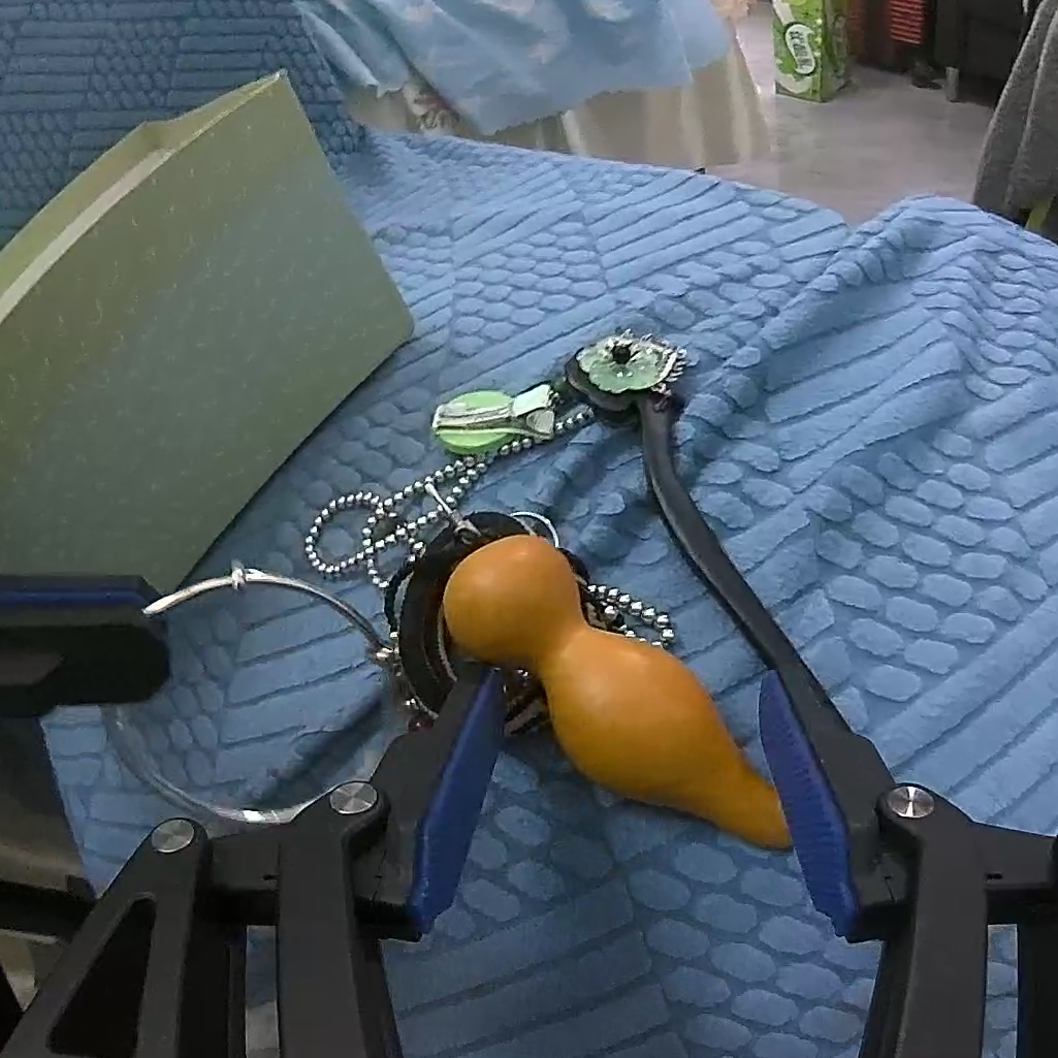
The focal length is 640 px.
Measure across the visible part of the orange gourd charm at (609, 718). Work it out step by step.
True size ≈ 2.7 cm
Edge pixels: (570, 758), (672, 656)
Size in the image = sqrt((672 - 570)^2 + (758 - 656)^2) = 144 px
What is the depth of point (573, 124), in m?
0.552
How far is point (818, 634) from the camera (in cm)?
13.9
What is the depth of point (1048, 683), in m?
0.123
